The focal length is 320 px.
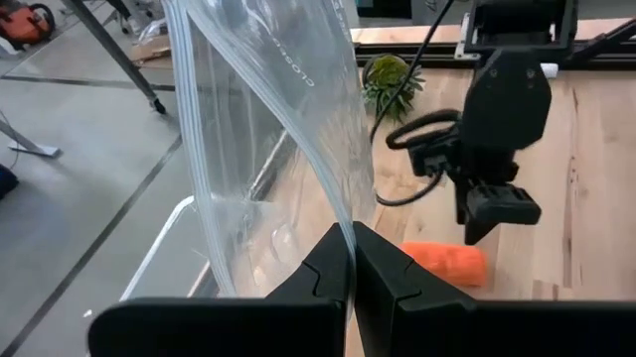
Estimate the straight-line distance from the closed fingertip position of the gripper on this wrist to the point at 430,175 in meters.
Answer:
0.284

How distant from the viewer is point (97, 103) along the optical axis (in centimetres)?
289.4

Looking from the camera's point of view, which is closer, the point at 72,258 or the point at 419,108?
the point at 419,108

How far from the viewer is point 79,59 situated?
11.839ft

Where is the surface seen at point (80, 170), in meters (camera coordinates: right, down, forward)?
(-1.755, -0.082, 2.336)

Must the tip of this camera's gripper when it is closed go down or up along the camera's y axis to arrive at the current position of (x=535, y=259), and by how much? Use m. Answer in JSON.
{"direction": "down", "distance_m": 0.089}

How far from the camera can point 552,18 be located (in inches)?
10.41

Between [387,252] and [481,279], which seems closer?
[387,252]

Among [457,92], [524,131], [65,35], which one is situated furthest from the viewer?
[65,35]

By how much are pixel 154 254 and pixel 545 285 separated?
0.523m

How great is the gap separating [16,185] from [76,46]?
90.98 inches

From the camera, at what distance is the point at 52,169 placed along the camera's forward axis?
244.0 cm

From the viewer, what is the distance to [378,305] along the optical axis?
0.231ft

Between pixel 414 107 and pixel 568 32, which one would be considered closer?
pixel 568 32

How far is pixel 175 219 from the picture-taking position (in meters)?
0.456

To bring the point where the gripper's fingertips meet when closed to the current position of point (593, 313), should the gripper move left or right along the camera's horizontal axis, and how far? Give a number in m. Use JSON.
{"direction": "right", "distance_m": 0.020}

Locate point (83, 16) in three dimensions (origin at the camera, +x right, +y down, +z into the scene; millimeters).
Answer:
(-1363, -954, 1836)

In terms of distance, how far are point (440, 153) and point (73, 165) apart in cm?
287.8

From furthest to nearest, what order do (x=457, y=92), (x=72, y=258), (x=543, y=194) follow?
1. (x=72, y=258)
2. (x=457, y=92)
3. (x=543, y=194)

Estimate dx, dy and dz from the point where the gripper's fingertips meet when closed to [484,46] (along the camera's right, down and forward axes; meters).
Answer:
(0.133, -0.137, 0.168)

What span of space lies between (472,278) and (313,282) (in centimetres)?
42.5

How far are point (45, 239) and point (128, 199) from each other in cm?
56.9

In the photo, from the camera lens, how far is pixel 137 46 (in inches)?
91.58

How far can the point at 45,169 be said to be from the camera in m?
2.464

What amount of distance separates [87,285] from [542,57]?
2.098 meters

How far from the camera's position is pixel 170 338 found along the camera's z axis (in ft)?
0.113

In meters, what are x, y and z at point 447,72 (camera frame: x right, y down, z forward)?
(0.288, -0.245, 0.723)
